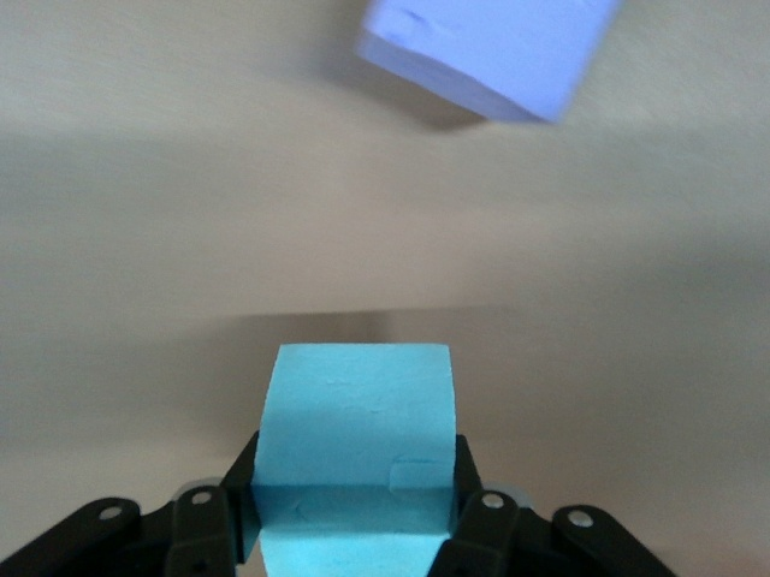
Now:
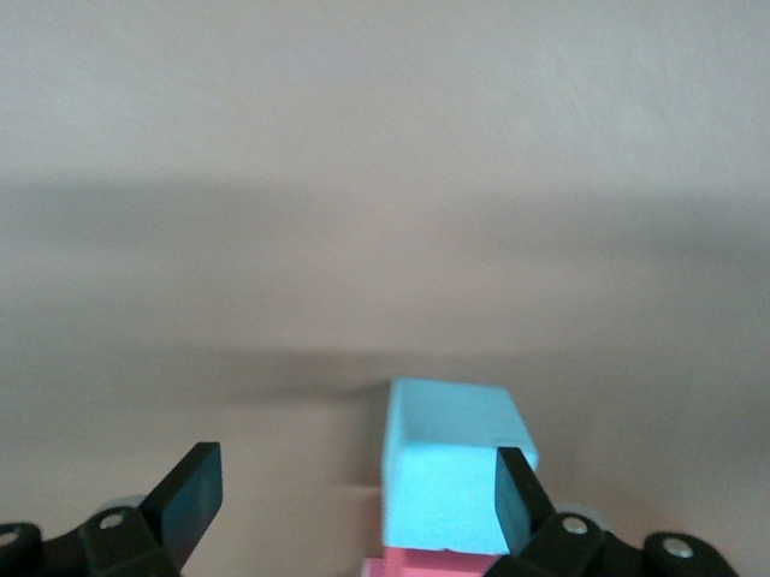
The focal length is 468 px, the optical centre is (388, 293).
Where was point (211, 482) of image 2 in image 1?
on the gripper
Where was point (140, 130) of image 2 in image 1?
[344, 291]
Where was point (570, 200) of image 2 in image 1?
[742, 326]
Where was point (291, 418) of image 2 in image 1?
hidden
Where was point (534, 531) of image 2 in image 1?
on the gripper
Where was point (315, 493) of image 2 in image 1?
out of view
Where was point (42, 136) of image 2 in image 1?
[246, 303]
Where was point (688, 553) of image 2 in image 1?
on the gripper
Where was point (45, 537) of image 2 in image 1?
on the gripper
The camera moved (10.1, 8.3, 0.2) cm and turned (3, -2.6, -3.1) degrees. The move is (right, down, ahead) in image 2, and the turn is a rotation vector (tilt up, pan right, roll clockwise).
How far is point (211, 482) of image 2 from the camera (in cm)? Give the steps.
Same point in image 1: it moves with the camera, so can't triangulate
Estimated depth ≈ 14.2 cm
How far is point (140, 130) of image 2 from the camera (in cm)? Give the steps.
Same point in image 1: (344, 291)
Lens distortion: small
Without the rotation = (344, 291) rotated by (-3, 2.6, 3.1) degrees = (365, 314)
Shift in x = 365 - 140 = 225 px
Pixels from centre = 365 - 388 = -23 px
Depth = (focal length · move right - pixels from centre · move ahead) / shift = (468 · 10.1 - (-23) · 0.2) / 225 = (4726.8 - (-4.6)) / 225 = 4731.4 / 225 = 21.0 cm
